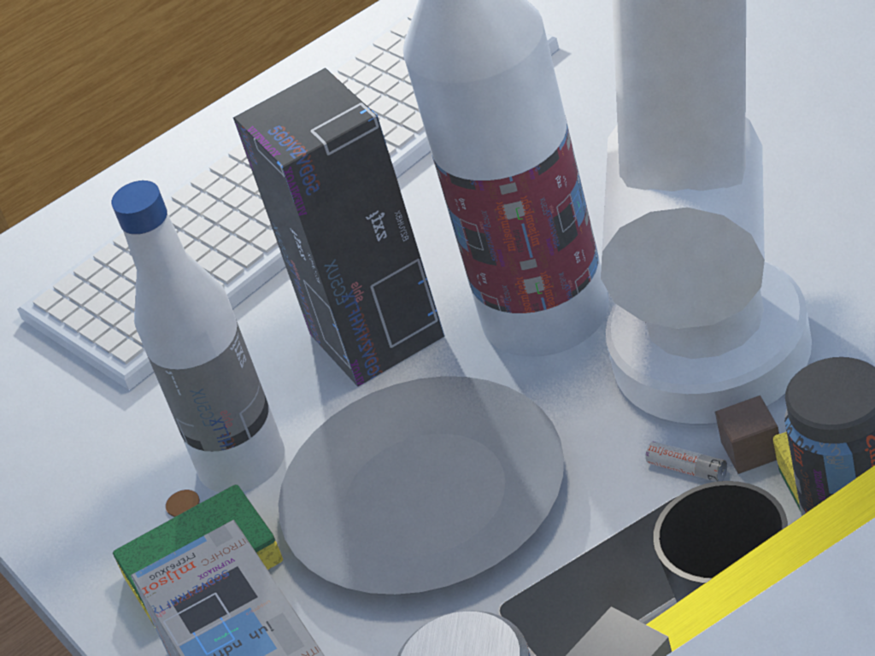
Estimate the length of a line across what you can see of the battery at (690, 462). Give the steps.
Real span ~ 5.2 cm
Opposite edges: (646, 451), (725, 472)
Span in pixels = sqrt((725 - 646)**2 + (472 - 451)**2) = 82 px
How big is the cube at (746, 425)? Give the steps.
Real span ~ 4.1 cm
Opposite edges: (738, 403), (761, 466)
Span in pixels = sqrt((761 - 738)**2 + (466 - 403)**2) = 67 px
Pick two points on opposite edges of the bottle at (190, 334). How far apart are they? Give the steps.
Real span ~ 5.9 cm
Opposite edges: (146, 353), (235, 317)
Span in pixels = sqrt((235 - 146)**2 + (353 - 317)**2) = 96 px
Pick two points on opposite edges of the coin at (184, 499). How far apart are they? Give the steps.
Real span ~ 2.3 cm
Opposite edges: (165, 509), (196, 493)
Span in pixels = sqrt((196 - 165)**2 + (509 - 493)**2) = 35 px
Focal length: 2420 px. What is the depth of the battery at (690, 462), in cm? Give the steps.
Depth = focal length * real span / span in pixels = 2420 * 5.2 / 82 = 153.5 cm
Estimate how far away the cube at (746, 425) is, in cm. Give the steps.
Depth = focal length * real span / span in pixels = 2420 * 4.1 / 67 = 148.1 cm
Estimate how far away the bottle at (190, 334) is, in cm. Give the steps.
Depth = focal length * real span / span in pixels = 2420 * 5.9 / 96 = 148.7 cm
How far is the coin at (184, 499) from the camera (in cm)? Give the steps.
Depth = focal length * real span / span in pixels = 2420 * 2.3 / 35 = 159.0 cm
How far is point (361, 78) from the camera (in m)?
1.84
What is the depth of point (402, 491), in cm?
153.6
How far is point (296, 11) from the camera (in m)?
3.18
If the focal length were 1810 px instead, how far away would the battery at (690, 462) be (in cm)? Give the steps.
Depth = focal length * real span / span in pixels = 1810 * 5.2 / 82 = 114.8 cm
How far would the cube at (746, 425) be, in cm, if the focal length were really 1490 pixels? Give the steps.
Depth = focal length * real span / span in pixels = 1490 * 4.1 / 67 = 91.2 cm
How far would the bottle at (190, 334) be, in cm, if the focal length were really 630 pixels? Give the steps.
Depth = focal length * real span / span in pixels = 630 * 5.9 / 96 = 38.7 cm
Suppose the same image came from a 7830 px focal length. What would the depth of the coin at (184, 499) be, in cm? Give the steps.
Depth = focal length * real span / span in pixels = 7830 * 2.3 / 35 = 514.5 cm
